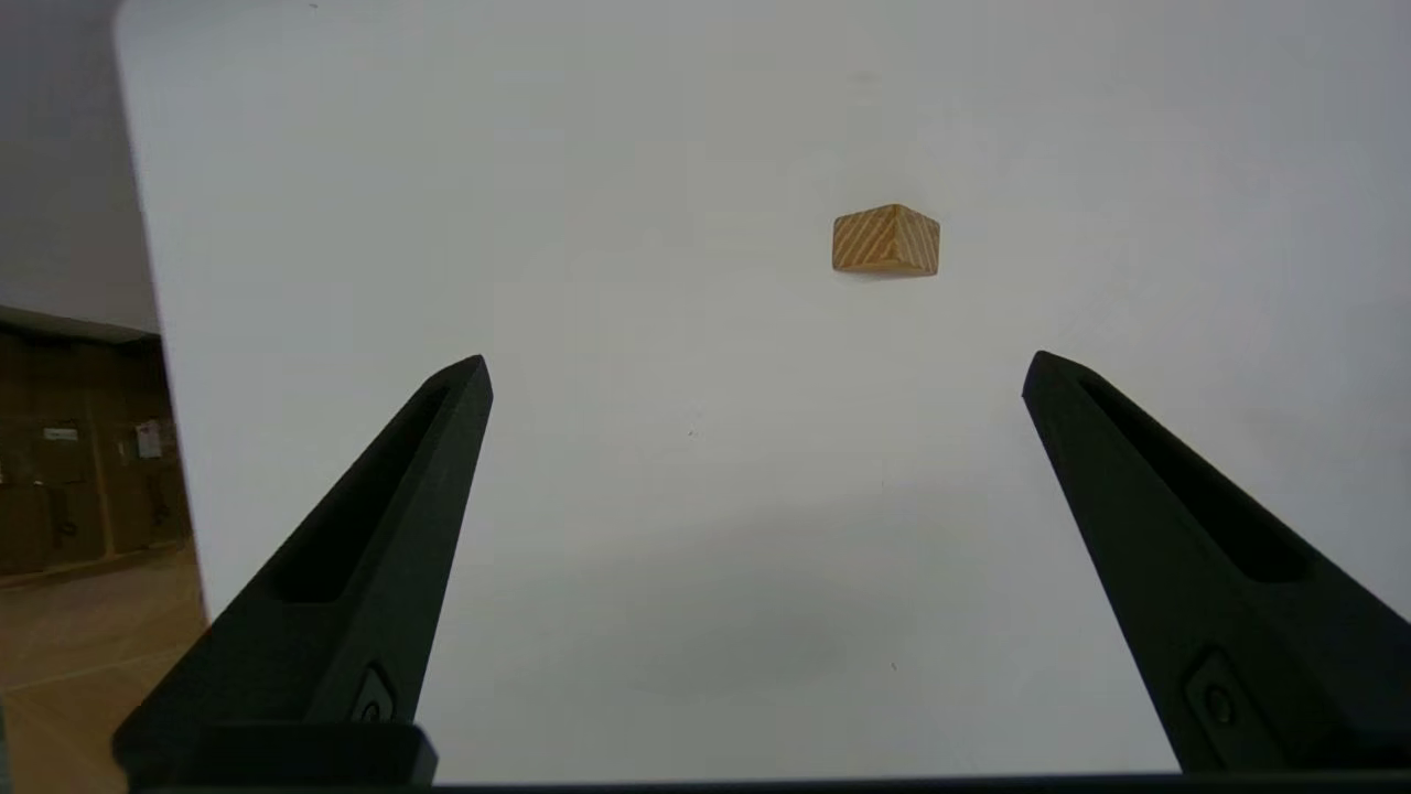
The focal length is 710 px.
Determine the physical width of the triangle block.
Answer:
roughly 3.1 cm
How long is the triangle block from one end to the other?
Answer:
roughly 5.0 cm
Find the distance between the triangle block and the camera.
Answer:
roughly 31.3 cm
